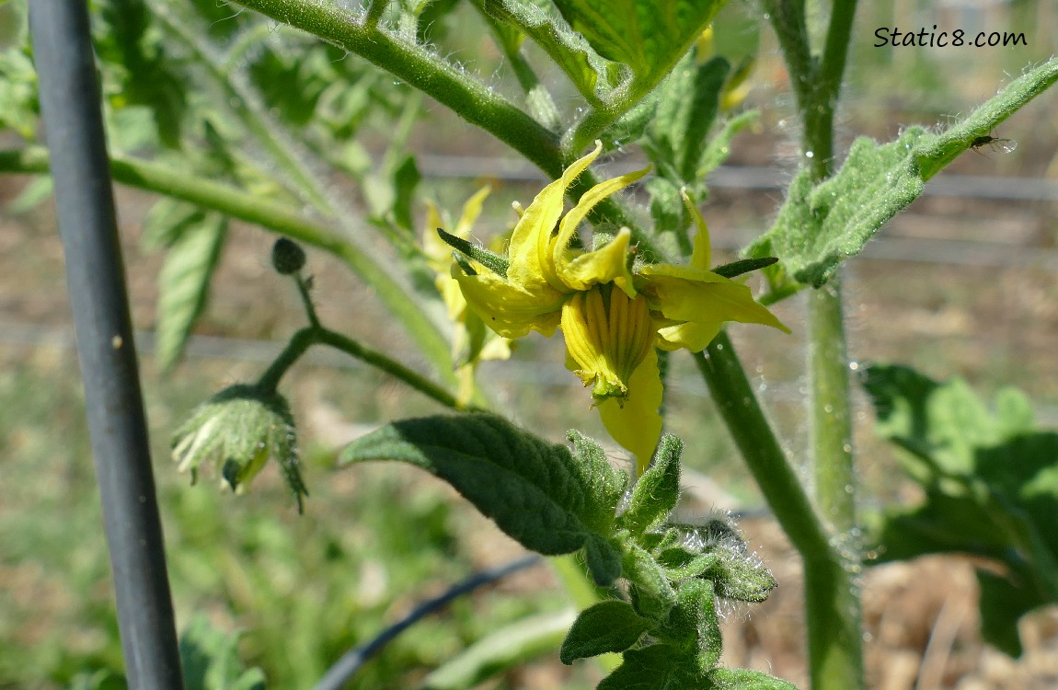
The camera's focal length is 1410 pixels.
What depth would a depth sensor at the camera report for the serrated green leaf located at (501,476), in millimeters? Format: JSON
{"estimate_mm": 119}
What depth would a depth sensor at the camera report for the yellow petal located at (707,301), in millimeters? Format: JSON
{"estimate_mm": 127}
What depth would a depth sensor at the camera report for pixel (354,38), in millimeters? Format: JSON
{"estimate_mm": 127}
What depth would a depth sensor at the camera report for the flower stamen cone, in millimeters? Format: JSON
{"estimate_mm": 131}
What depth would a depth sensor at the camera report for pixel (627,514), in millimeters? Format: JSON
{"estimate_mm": 133}
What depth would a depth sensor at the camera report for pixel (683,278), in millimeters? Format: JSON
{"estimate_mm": 126}
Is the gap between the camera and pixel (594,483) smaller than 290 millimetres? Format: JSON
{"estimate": true}
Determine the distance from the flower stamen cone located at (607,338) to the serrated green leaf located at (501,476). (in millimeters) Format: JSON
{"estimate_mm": 19}
